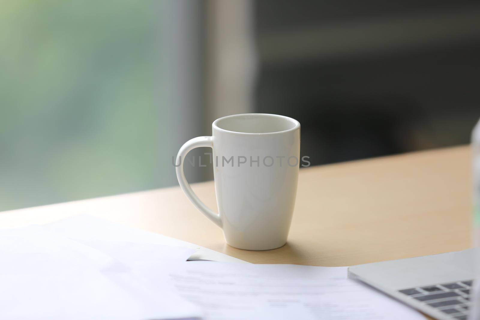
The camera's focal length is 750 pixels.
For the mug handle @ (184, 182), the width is 4.4 cm.
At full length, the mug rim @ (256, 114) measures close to 8.1 cm.
